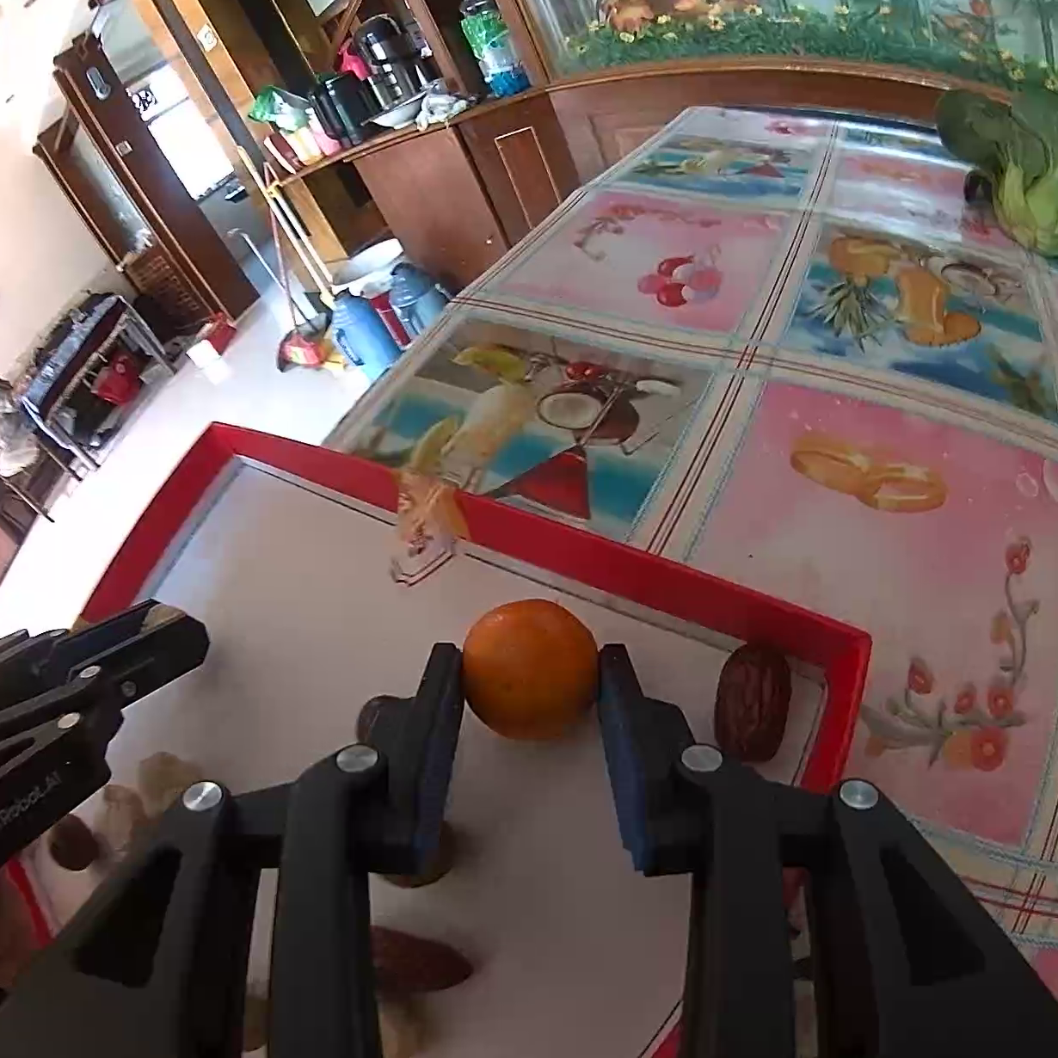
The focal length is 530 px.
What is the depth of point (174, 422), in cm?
229.2
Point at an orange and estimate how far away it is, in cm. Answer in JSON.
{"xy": [532, 678], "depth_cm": 10.5}
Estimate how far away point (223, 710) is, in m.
0.152
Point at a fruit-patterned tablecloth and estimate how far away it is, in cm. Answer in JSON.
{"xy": [880, 474], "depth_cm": 13.8}
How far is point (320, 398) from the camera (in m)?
1.791
